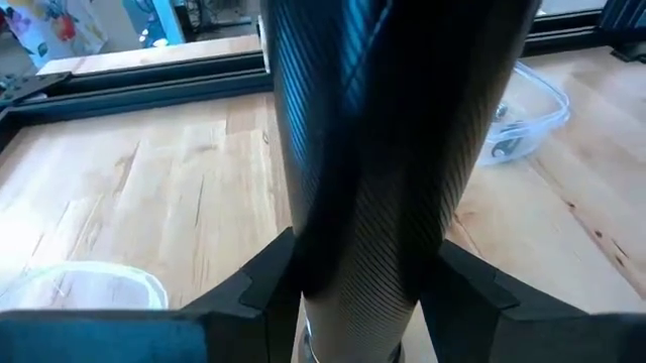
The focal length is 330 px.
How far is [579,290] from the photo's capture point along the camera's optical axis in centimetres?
19.8

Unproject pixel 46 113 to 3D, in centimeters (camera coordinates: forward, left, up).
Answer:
(35.0, 30.2, 7.6)

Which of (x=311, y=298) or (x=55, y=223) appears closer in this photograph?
(x=311, y=298)

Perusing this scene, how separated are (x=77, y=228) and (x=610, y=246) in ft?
1.270

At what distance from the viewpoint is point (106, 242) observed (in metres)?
0.242

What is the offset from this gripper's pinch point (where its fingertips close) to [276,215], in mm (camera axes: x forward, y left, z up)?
(144, 48, -6)

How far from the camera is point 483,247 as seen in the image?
222 mm

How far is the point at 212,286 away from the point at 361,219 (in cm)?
18.2

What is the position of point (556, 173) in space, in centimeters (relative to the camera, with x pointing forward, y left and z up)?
(26.4, -18.8, 0.8)

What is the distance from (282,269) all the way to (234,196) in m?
0.204

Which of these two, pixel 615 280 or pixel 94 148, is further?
pixel 94 148

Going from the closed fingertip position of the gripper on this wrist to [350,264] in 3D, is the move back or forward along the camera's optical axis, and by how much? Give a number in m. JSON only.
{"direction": "back", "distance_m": 0.035}

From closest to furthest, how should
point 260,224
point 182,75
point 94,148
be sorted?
1. point 260,224
2. point 94,148
3. point 182,75

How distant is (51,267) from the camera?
9.00 inches

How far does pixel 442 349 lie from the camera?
0.075 meters

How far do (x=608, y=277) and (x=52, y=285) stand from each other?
36.3cm

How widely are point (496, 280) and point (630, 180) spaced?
27.7 centimetres

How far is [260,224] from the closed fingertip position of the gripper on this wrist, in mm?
151

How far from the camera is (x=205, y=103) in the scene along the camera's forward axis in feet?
1.192

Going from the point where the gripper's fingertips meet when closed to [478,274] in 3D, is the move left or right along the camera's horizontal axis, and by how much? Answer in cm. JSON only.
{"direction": "right", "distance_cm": 2.3}

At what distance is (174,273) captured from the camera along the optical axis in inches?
8.80

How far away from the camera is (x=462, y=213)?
0.243m

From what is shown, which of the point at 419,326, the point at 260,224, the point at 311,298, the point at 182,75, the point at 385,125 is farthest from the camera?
the point at 182,75

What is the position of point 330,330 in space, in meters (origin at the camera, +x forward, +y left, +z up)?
(0.095, -0.002, -0.043)

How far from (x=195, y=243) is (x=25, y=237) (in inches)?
5.38

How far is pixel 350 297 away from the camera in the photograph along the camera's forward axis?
3.24 inches

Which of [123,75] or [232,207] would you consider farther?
[123,75]
